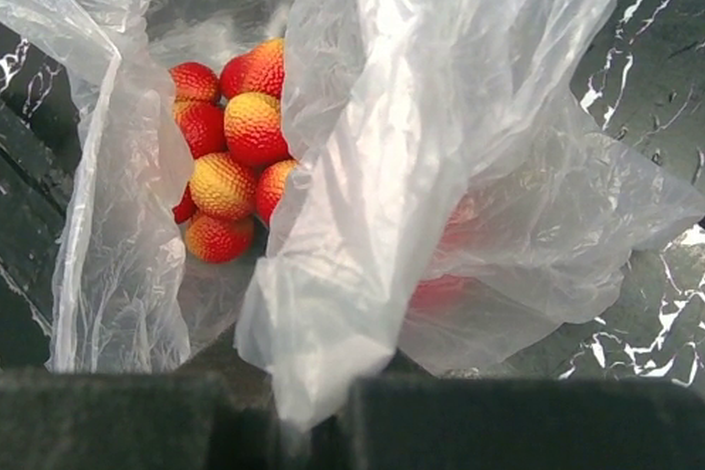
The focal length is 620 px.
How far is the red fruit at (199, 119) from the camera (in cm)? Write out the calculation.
Physical size ≈ 2.9 cm
Endpoints: (195, 101), (208, 152)
Apparent size = sqrt((208 - 195)^2 + (152 - 101)^2) = 53 px
Depth = focal length * physical size / apparent size = 620 * 2.9 / 53 = 33.9 cm
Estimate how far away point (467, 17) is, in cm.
9.9
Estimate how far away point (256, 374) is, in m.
0.078
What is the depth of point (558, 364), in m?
0.322
